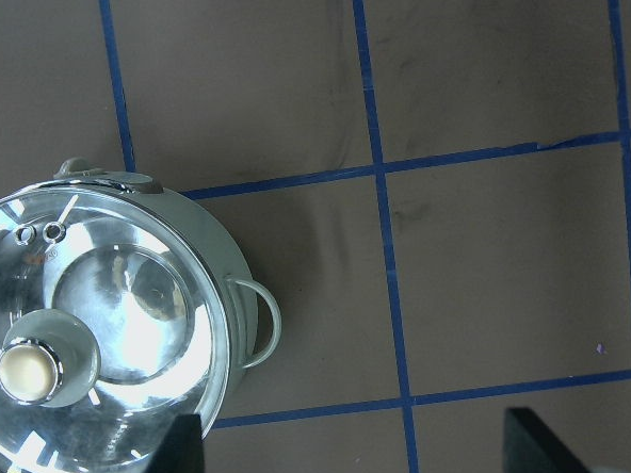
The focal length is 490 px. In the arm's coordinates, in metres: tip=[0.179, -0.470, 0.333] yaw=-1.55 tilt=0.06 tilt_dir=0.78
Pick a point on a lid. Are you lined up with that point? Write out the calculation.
Lid: pixel (71, 401)
Spot straight below the gripper: (340, 280)
Error right in the image ≈ -0.184 m
Error up in the image ≈ -0.056 m
Image right, in the arm's axes = (cos(yaw), sin(yaw)) = (cos(-1.55), sin(-1.55)) = (0.021, -1.000)
Image up, in the arm's axes = (-sin(yaw), cos(yaw)) = (1.000, 0.021)
Move = error right × image right + error up × image up = -0.184 × (0.021, -1.000) + (-0.056) × (1.000, 0.021) = (-0.060, 0.183) m
Goal = tip + move = (0.179, -0.470) + (-0.060, 0.183) = (0.119, -0.287) m
Distance to move = √((-0.060)² + 0.183²) = 0.193 m
Lined up (within 0.02 m)? 0.193 ≥ 0.02, so no
